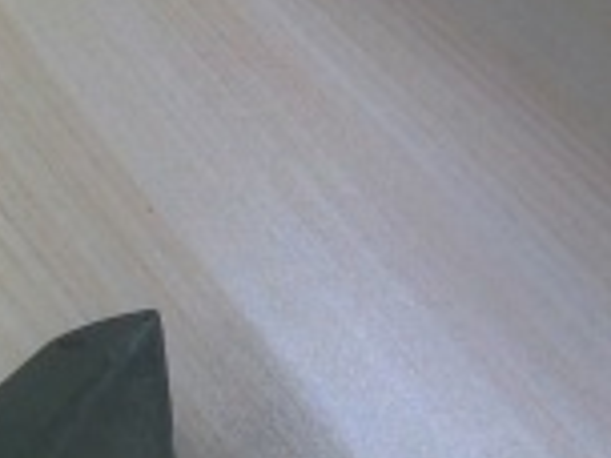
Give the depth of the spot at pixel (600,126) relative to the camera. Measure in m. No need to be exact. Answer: 0.12 metres.
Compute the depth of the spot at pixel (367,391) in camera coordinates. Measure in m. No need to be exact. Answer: 0.11 metres.
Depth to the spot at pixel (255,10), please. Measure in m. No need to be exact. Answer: 0.15 metres.
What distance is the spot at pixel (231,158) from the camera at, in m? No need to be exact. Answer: 0.13 metres.
